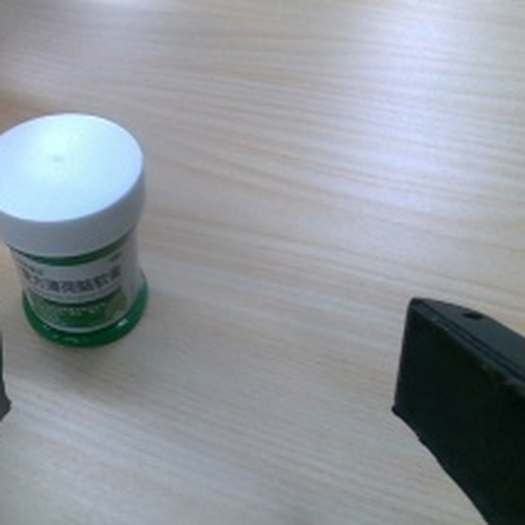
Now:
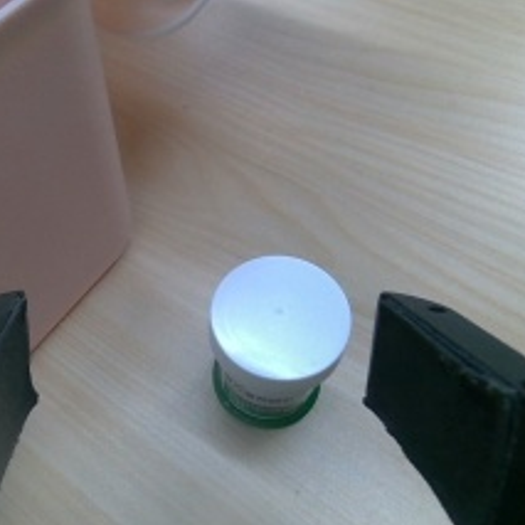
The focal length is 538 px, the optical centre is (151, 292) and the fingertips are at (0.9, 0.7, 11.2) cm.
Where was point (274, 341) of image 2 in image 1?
[53, 187]
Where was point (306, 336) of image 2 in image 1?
[92, 176]
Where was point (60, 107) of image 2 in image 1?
out of view
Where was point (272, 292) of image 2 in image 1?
[48, 145]
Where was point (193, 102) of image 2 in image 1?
out of view
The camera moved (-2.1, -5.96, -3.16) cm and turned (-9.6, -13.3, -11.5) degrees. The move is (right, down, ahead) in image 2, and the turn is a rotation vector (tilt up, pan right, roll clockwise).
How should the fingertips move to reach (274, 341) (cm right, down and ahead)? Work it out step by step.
Same point in image 1: (53, 187)
Lens distortion: small
Without the rotation = (53, 187) rotated by (9.6, 13.3, 11.5) degrees = (210, 85)
Disparity in y = 85 − 341 = -256 px
Pixels from centre = 85 − 292 = -207 px
Depth = (focal length × move down − pixels from centre × move ahead) ÷ disparity = (538 × (-5.96) − (-207) × (-3.16)) ÷ (-256) = (-3206.48 − 654.12) ÷ (-256) = -3860.6 ÷ (-256) = 15.1 cm
Right of the camera = (x − centre x) × depth ÷ focal length = (274 − 151) × 15.1 ÷ 538 = 3.5 cm
Down from the camera = (y − centre y) × depth ÷ focal length = (341 − 292) × 15.1 ÷ 538 = 1.4 cm
From the fingertips = (right, down, depth) − fingertips = (3.5, 1.4, 15.1) − (0.9, 0.7, 11.2) = (2.6, 0.7, 3.9) cm
Would the fingertips close on that exact spot? no
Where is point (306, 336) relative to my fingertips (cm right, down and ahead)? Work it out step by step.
Same point in image 1: (92, 176)
Lens distortion: small
Without the rotation = (92, 176) rotated by (9.6, 13.3, 11.5) degrees = (253, 79)
Disparity in y = 79 − 336 = -257 px
Pixels from centre = 79 − 292 = -213 px
Depth = (focal length × move down − pixels from centre × move ahead) ÷ disparity = (538 × (-5.96) − (-213) × (-3.16)) ÷ (-257) = (-3206.48 − 673.08) ÷ (-257) = -3879.56 ÷ (-257) = 15.1 cm
Right of the camera = (x − centre x) × depth ÷ focal length = (306 − 151) × 15.1 ÷ 538 = 4.4 cm
Down from the camera = (y − centre y) × depth ÷ focal length = (336 − 292) × 15.1 ÷ 538 = 1.2 cm
From the fingertips = (right, down, depth) − fingertips = (4.4, 1.2, 15.1) − (0.9, 0.7, 11.2) = (3.5, 0.5, 3.9) cm
Would the fingertips close on that exact spot? no
